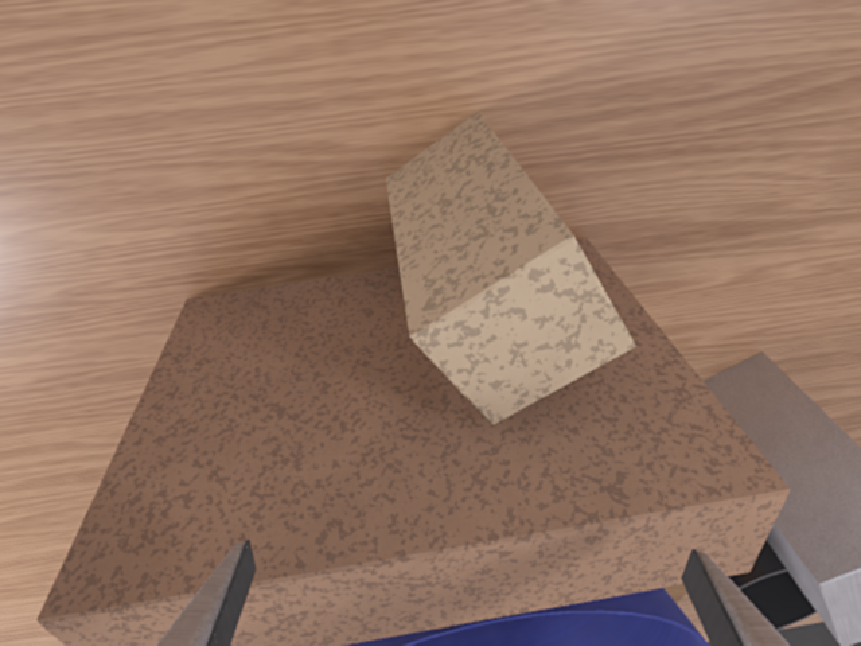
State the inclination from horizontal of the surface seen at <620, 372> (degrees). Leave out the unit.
90
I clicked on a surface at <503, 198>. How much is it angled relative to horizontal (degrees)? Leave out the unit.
90
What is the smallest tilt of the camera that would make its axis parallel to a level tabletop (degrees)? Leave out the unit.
54
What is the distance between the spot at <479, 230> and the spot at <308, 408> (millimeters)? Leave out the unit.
85
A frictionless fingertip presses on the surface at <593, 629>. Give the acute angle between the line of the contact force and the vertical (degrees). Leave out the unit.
75
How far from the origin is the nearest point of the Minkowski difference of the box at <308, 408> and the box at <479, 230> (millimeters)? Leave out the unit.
6
